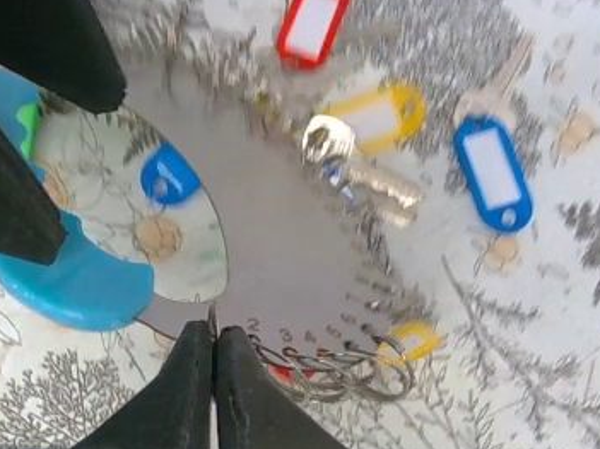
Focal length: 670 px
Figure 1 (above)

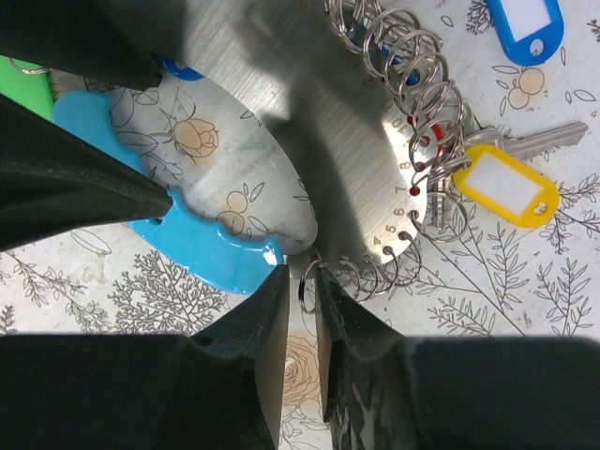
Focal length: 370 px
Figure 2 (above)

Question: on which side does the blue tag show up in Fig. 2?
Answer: right

